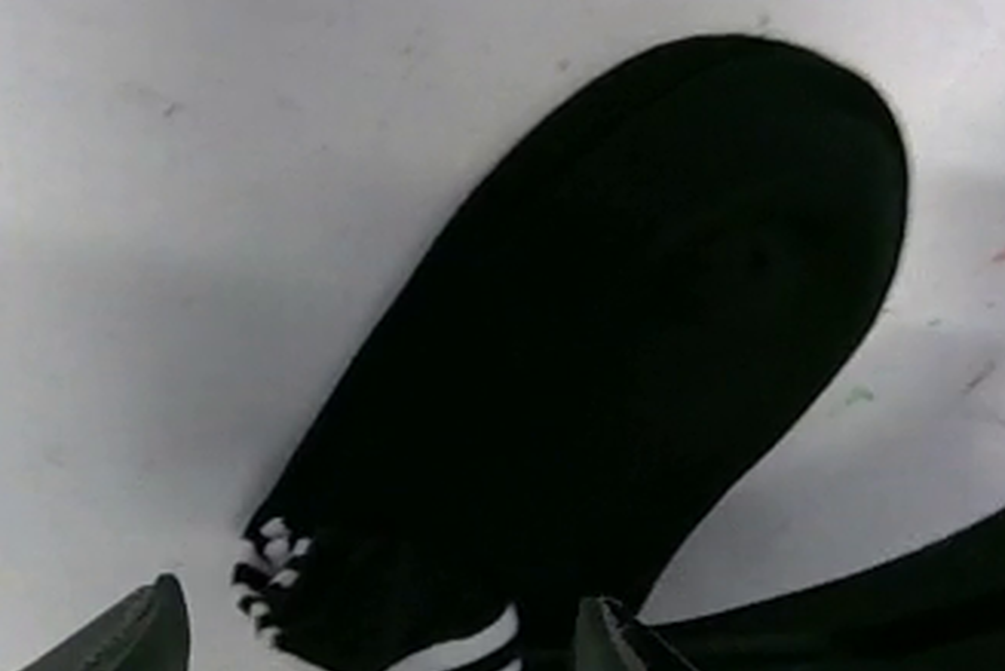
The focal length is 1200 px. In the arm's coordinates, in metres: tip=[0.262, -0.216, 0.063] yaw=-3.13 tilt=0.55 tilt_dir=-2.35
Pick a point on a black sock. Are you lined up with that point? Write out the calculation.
Black sock: at (648, 292)
Spot straight below the gripper: (258, 433)
Offset right in the picture: about 0.067 m
Offset up in the picture: about 0.017 m
Picture right, in the arm's axes = (cos(yaw), sin(yaw)) = (cos(-3.13), sin(-3.13)) = (-1.000, -0.012)
Picture up, in the arm's axes = (-sin(yaw), cos(yaw)) = (0.012, -1.000)
Move = offset right * picture right + offset up * picture up = 0.067 * (-1.000, -0.012) + 0.017 * (0.012, -1.000) = (-0.067, -0.018) m
Goal = tip + move = (0.262, -0.216) + (-0.067, -0.018) = (0.195, -0.234) m
Length of the move = sqrt((-0.067)^2 + (-0.018)^2) = 0.069 m
Lined up (within 0.02 m)? 0.069 >= 0.02, so no
